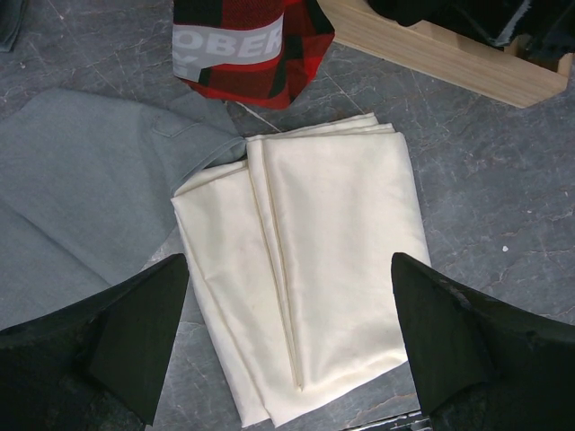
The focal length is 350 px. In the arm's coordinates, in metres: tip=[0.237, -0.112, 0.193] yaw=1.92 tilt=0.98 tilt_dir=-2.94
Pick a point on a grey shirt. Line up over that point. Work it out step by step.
Grey shirt: pixel (82, 180)
Going straight down, the gripper lands at: (248, 253)
Gap right in the picture: about -0.140 m
Gap up in the picture: about 0.063 m
Picture right, in the arm's axes = (cos(yaw), sin(yaw)) = (cos(1.92), sin(1.92)) = (-0.342, 0.940)
Picture up, in the arm's axes = (-sin(yaw), cos(yaw)) = (-0.940, -0.342)
Move = gap right * picture right + gap up * picture up = -0.140 * (-0.342, 0.940) + 0.063 * (-0.940, -0.342) = (-0.011, -0.153) m
Goal = tip + move = (0.237, -0.112) + (-0.011, -0.153) = (0.226, -0.265) m
Length of the move = sqrt((-0.011)^2 + (-0.153)^2) = 0.153 m
Lined up before the move (within 0.02 m)? 0.153 >= 0.02, so no
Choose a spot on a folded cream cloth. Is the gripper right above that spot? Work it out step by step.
Folded cream cloth: pixel (346, 198)
Going straight down, the gripper lands at: (248, 253)
Gap right in the picture: about 0.091 m
Gap up in the picture: about 0.050 m
Picture right, in the arm's axes = (cos(yaw), sin(yaw)) = (cos(1.92), sin(1.92)) = (-0.342, 0.940)
Picture up, in the arm's axes = (-sin(yaw), cos(yaw)) = (-0.940, -0.342)
Move = gap right * picture right + gap up * picture up = 0.091 * (-0.342, 0.940) + 0.050 * (-0.940, -0.342) = (-0.078, 0.068) m
Goal = tip + move = (0.237, -0.112) + (-0.078, 0.068) = (0.159, -0.044) m
Length of the move = sqrt((-0.078)^2 + 0.068^2) = 0.103 m
Lined up (within 0.02 m)? 0.103 >= 0.02, so no
